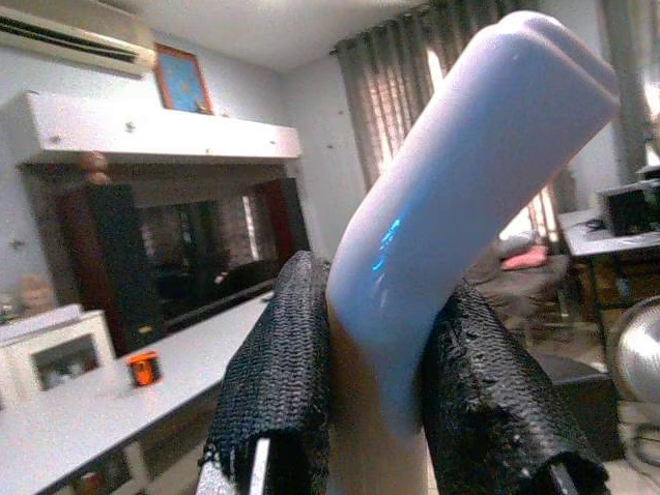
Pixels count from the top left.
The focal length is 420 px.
<question>What is the distance between point [624, 355] and point [501, 106], measured point to point? In centimetres, please. No need to be exact. Use a full sentence.</question>
<answer>From point [624, 355] to point [501, 106] it is 156 cm.</answer>
<question>Taking depth into account, what's the distance between point [318, 283] and point [470, 217]? In centimetres, please. No need to be exact. Use a full sentence.</question>
<answer>The distance from point [318, 283] to point [470, 217] is 3 cm.</answer>
<question>Camera-to-point [501, 106] range? In centimetres, please. No need to be exact. Use a full sentence.</question>
<answer>The estimated depth of point [501, 106] from the camera is 6 cm.</answer>
<question>What's the camera's distance to point [480, 91]? In centimetres, please. No need to be exact. Use a full sentence.</question>
<answer>The camera is separated from point [480, 91] by 6 cm.</answer>
<question>Pick the farther one: point [624, 355] or point [318, 283]. Use a full sentence.</question>
<answer>Of point [624, 355] and point [318, 283], the more distant from the viewpoint is point [624, 355].</answer>
<question>Where along the depth axis is point [470, 217], counting from the camera? In centimetres, please. No need to be exact. Use a full sentence.</question>
<answer>From the lens, point [470, 217] is about 7 cm away.</answer>
<question>Find the depth of point [394, 466]. In centimetres, please. No need to be exact. Use a full sentence.</question>
<answer>In this image, the depth of point [394, 466] is roughly 8 cm.</answer>
